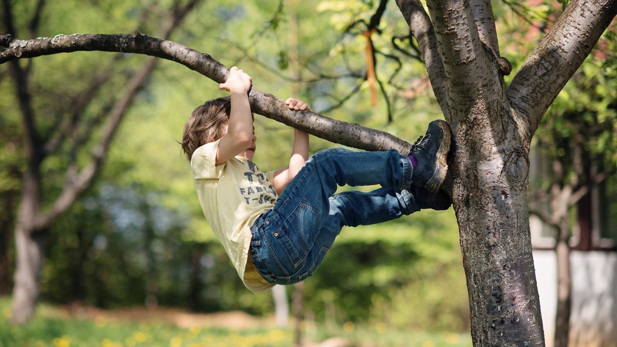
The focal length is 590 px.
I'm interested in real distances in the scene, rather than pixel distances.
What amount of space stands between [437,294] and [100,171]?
8.19 meters

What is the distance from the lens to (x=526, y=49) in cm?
467

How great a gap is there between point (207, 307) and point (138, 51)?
50.0 feet

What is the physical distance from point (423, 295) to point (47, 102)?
28.1ft

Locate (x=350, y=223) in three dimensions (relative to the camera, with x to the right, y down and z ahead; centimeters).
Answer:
(19, 23, 273)

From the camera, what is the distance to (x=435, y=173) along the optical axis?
2.16 metres

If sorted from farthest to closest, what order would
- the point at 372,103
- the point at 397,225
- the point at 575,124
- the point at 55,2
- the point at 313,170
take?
the point at 397,225, the point at 55,2, the point at 575,124, the point at 372,103, the point at 313,170

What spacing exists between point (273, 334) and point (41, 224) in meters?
4.00

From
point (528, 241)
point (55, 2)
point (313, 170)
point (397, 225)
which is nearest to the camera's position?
point (528, 241)

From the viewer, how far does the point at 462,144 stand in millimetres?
2057

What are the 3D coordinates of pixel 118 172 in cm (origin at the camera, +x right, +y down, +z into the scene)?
(-472, -3, 1456)

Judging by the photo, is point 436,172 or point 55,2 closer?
point 436,172

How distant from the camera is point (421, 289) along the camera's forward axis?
12.9m

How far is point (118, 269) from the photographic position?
16.4m

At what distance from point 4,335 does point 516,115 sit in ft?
22.7

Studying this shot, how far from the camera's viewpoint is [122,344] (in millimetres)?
7395

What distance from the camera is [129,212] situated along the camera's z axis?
16031 mm

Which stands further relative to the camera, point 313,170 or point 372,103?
point 372,103

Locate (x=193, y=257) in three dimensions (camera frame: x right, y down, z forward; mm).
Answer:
(-3273, 2387, 16750)

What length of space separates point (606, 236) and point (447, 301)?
15.7 ft

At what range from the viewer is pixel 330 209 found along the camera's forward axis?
8.77 ft

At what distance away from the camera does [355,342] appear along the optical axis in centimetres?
768

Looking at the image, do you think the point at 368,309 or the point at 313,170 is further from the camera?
the point at 368,309
